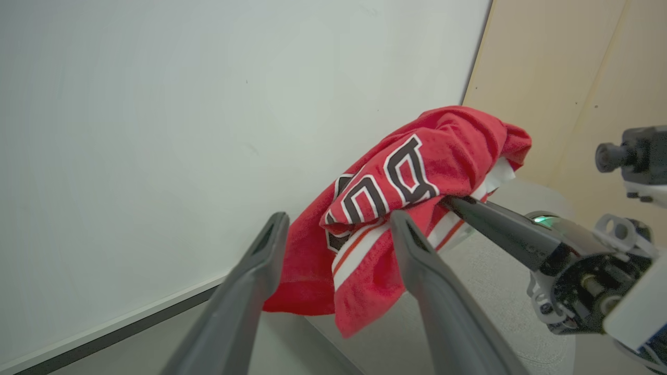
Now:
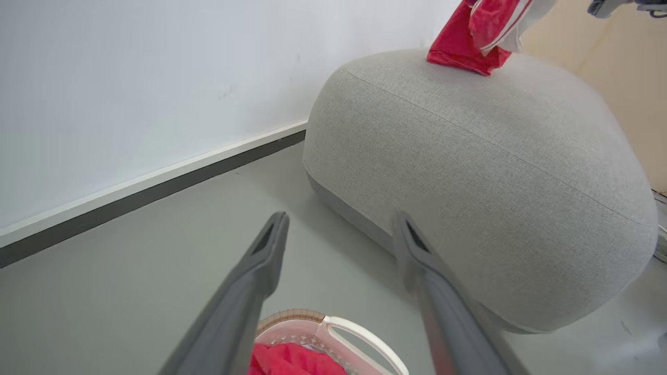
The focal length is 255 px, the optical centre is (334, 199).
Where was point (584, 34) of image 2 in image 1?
[547, 149]
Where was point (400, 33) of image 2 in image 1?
hidden
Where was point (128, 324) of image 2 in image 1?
out of view
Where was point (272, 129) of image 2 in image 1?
hidden
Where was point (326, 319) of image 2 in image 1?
out of view
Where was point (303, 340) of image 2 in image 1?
out of view
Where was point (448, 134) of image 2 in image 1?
hidden
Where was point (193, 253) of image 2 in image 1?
out of view
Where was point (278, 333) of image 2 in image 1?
out of view
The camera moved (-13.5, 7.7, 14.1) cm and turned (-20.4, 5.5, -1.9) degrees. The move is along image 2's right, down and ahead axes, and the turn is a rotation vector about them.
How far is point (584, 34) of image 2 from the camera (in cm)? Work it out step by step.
In image 1: (547, 149)
Lens distortion: too large to triangulate
Depth ≈ 107.3 cm
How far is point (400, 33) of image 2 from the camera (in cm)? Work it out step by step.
In image 1: hidden, so can't triangulate
Depth ≈ 92.0 cm
